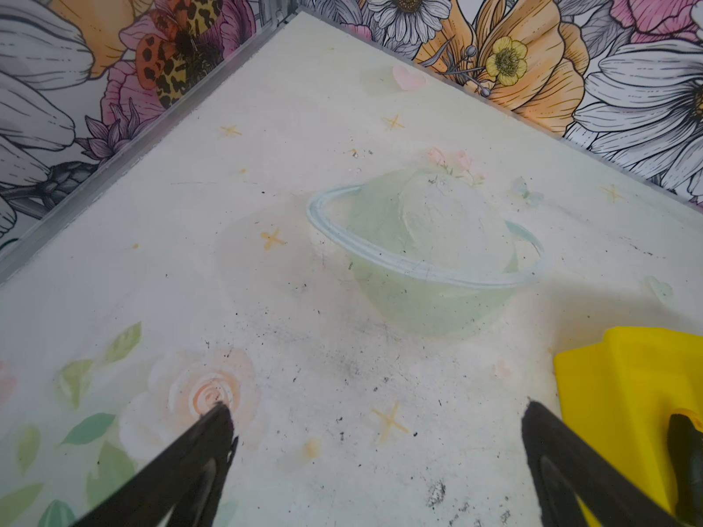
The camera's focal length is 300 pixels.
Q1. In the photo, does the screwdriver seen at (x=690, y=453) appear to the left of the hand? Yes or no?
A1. no

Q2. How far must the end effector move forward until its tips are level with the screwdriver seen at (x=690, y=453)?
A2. 96 millimeters

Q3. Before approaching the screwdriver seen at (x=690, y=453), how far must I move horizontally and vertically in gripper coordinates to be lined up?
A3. right by 276 millimeters; down by 177 millimeters

